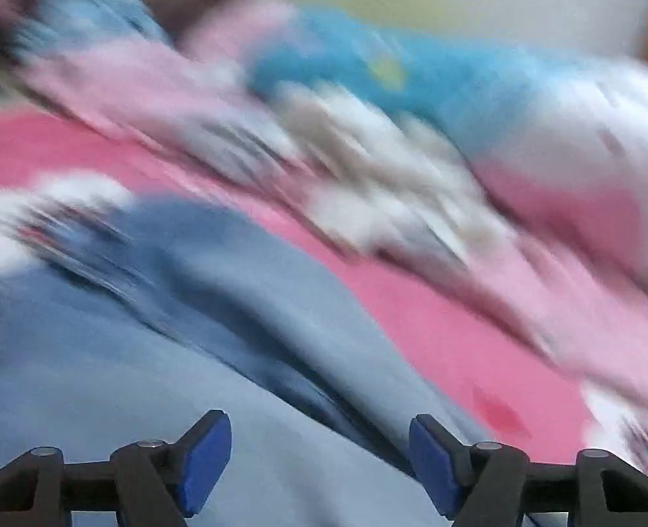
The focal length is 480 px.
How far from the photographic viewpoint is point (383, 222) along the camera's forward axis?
1.798 feet

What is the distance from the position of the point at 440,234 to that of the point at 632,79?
427 millimetres

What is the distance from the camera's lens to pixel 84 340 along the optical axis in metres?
0.235

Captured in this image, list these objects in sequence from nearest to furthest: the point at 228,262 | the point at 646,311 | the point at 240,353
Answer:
1. the point at 240,353
2. the point at 228,262
3. the point at 646,311

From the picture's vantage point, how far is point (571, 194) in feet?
2.008

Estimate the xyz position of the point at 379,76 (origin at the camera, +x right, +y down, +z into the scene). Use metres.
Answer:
(0.088, -0.300, 0.732)

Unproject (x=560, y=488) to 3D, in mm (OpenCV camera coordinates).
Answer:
(49, 45, 83)

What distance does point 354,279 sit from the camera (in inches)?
19.55

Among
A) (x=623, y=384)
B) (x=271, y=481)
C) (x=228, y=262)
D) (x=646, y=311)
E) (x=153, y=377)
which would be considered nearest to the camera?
(x=271, y=481)

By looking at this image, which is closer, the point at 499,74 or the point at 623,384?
the point at 623,384

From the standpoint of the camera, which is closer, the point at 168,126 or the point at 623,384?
the point at 623,384

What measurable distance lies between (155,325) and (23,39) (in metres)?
0.704

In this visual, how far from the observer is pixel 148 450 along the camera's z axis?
0.302ft

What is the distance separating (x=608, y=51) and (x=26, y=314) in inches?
107.60

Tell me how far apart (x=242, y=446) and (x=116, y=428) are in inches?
2.32

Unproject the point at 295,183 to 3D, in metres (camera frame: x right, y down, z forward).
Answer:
(-0.036, -0.101, 0.600)

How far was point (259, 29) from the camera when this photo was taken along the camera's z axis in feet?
3.149

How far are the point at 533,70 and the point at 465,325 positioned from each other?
417mm

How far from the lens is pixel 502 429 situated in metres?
0.352

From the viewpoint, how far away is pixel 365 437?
0.261 metres

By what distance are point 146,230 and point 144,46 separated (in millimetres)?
565

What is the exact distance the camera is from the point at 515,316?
49.2 cm

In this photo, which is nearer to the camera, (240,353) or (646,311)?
(240,353)
